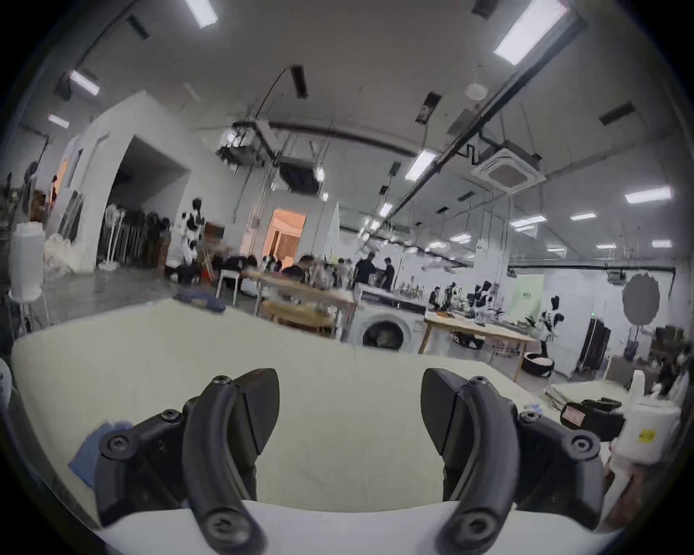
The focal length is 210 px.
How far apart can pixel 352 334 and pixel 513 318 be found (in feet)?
16.042

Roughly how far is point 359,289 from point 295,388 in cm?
119.0

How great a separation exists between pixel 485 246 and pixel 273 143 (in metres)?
7.139

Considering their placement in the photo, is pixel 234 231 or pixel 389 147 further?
pixel 234 231

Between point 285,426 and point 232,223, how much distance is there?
653.3 centimetres

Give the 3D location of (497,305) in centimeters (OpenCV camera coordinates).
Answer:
(511.6, 91.4, 578.4)

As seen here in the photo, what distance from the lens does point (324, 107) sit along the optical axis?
14.506 feet

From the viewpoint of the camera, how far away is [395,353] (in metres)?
1.133

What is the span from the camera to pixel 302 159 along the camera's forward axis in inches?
190.61

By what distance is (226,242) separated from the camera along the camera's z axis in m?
5.689

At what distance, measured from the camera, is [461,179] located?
20.540ft

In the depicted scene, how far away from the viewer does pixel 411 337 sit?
1.677m

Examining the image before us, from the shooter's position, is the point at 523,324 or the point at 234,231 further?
the point at 234,231

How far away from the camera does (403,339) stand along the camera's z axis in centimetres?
168.1

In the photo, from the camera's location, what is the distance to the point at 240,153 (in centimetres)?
455.3

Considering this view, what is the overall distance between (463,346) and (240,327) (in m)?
4.491

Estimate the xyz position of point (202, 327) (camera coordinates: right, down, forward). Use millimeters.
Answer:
(-591, 201, 692)

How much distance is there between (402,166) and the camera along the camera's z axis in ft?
22.244

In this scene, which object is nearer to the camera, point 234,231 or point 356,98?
point 356,98

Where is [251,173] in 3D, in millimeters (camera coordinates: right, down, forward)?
(-3054, -3350, 5579)

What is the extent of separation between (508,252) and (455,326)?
6.442 meters

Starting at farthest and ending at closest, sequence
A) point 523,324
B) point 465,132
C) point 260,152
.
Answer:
point 260,152 → point 523,324 → point 465,132

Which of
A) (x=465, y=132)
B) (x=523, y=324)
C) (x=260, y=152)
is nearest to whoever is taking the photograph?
(x=465, y=132)
